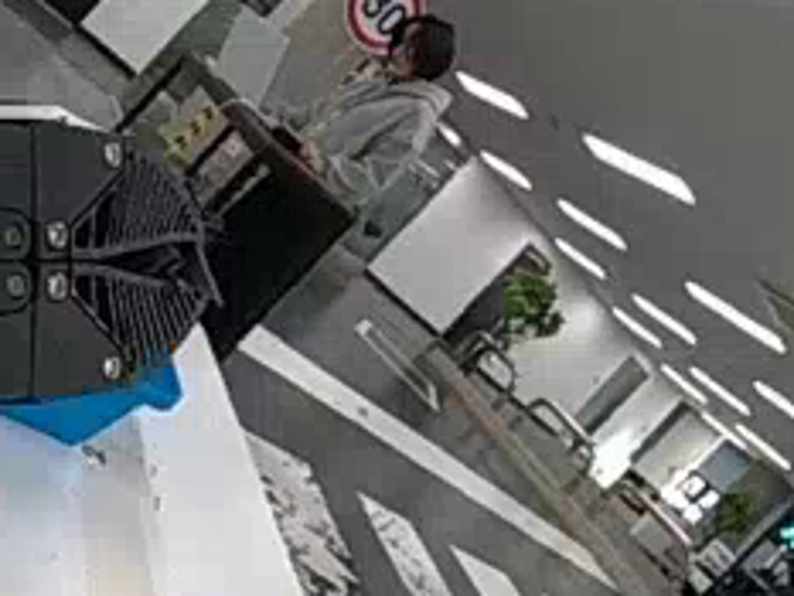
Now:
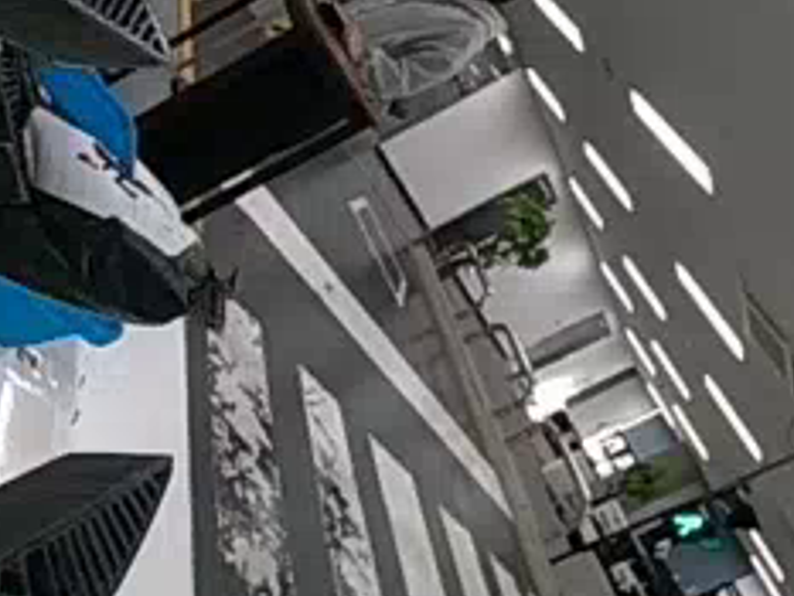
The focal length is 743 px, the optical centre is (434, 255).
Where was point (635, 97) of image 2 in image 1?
[589, 139]
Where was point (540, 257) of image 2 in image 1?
[554, 322]
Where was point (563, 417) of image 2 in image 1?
[633, 473]
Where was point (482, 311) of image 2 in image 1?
[515, 395]
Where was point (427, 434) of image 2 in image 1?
[507, 529]
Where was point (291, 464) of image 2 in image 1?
[382, 593]
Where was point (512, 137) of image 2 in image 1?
[488, 220]
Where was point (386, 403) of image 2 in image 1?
[456, 509]
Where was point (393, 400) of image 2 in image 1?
[461, 504]
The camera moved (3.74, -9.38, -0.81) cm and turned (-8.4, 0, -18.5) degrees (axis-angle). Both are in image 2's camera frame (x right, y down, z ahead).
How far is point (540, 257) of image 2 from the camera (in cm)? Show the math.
Match in image 1: (554, 322)
Lens distortion: small
Corrected for the turn = (554, 322) rotated by (8.4, 0, 18.5) degrees = (543, 249)
Shift in y = 249 − 257 = -8 px, too small to triangulate
Depth by eye ≈ 897.5 cm
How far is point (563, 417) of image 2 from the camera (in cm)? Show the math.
Match in image 1: (633, 473)
Lens distortion: small
Corrected for the turn = (633, 473) rotated by (8.4, 0, 18.5) degrees = (566, 410)
Shift in y = 410 − 417 = -7 px, too small to triangulate
Depth by eye ≈ 887.8 cm
